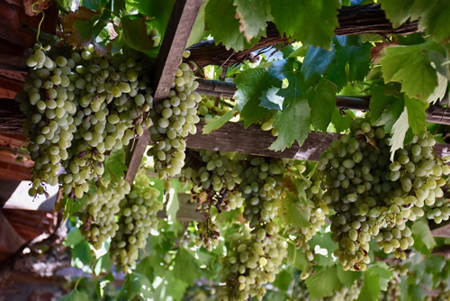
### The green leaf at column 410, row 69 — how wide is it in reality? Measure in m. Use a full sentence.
The physical width of the green leaf at column 410, row 69 comes out to 0.11m.

